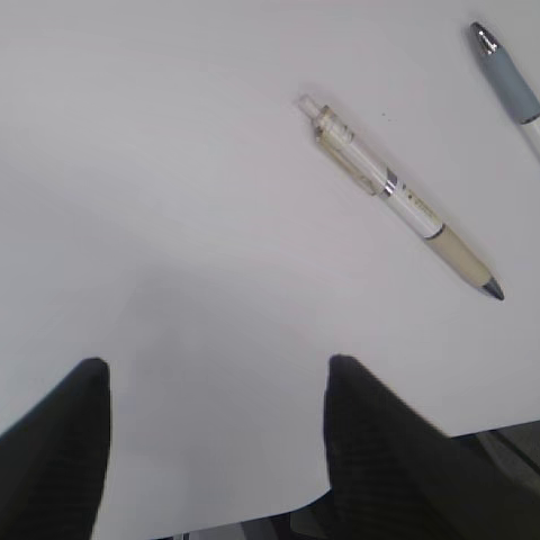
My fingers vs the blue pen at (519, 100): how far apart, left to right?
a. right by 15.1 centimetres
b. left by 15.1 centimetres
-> a
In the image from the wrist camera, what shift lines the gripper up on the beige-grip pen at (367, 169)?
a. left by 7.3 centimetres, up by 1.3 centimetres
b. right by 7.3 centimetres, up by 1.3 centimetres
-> b
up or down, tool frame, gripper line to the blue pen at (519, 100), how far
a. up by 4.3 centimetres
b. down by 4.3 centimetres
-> a
